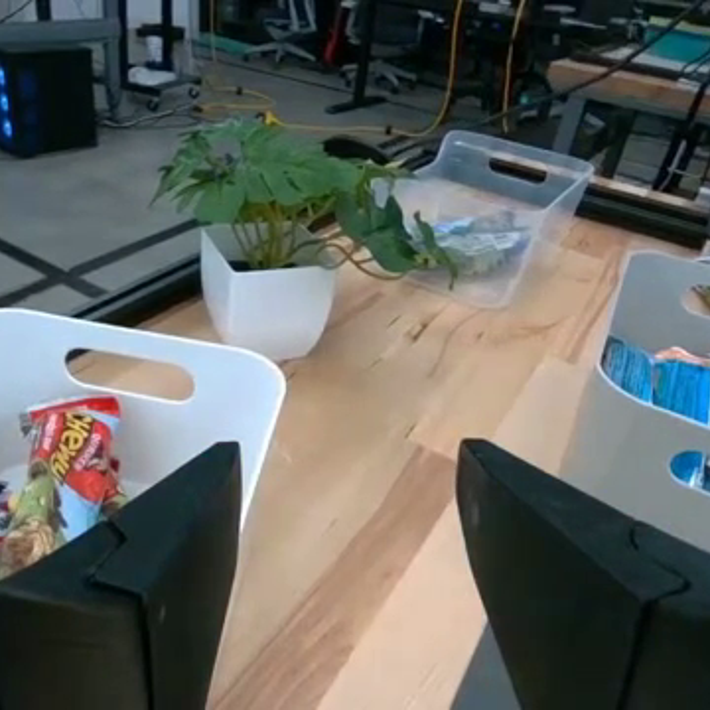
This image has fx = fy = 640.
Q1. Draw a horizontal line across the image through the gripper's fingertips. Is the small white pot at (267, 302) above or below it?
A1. Above

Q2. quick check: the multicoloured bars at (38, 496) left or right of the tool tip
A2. left

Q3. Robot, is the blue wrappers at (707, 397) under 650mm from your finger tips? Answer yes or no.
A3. Yes

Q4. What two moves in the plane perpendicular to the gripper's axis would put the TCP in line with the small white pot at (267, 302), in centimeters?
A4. left: 2.8 and down: 3.8

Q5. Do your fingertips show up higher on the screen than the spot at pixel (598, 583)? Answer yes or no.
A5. Yes

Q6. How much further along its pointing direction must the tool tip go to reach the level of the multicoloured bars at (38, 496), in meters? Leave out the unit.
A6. 0.097

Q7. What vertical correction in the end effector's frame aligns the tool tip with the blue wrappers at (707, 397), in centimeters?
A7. down: 7.5

